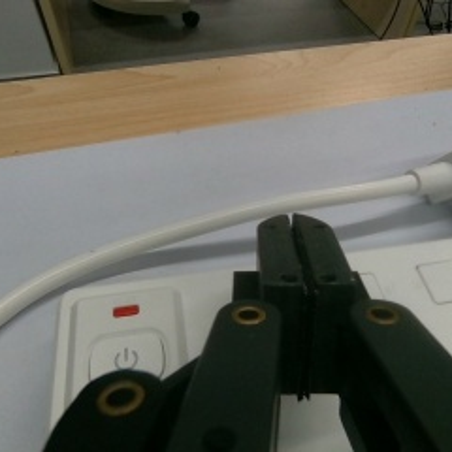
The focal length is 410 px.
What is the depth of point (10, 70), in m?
1.19
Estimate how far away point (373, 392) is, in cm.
6.3
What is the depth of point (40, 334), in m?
0.13
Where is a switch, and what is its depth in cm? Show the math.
Location: (125, 353)
Opposite edges: (92, 356), (165, 352)
Apparent size = sqrt((165 - 92)^2 + (356 - 352)^2) = 73 px
Real size: about 1.8 cm
Distance from the camera = focal length * real size / apparent size = 410 * 1.8 / 73 = 10.1 cm
